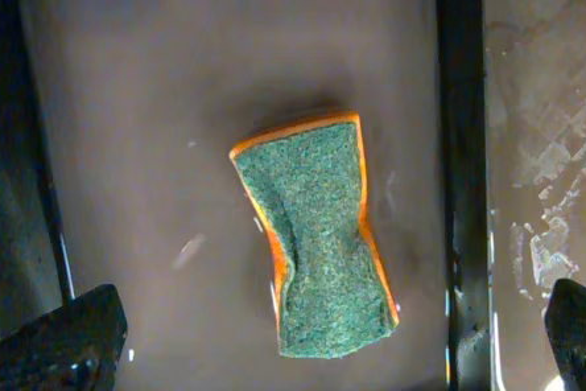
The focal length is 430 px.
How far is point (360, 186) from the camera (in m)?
0.173
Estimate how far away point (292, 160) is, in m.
0.168
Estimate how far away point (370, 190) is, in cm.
19.5
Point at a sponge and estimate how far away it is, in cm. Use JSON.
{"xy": [298, 164], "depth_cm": 16.8}
